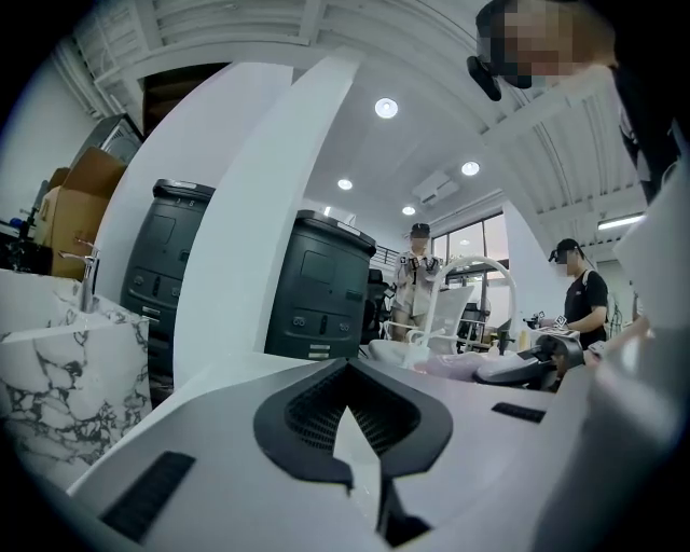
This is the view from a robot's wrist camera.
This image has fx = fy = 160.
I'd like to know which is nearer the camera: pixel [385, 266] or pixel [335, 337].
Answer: pixel [335, 337]
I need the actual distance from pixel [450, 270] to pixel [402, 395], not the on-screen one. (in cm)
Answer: 40 cm
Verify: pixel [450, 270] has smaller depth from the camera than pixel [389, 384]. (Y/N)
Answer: N
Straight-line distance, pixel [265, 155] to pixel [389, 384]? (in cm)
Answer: 55 cm
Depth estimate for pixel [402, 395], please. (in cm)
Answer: 6 cm
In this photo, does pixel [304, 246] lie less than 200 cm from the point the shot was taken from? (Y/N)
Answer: Y
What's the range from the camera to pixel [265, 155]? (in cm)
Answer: 37 cm
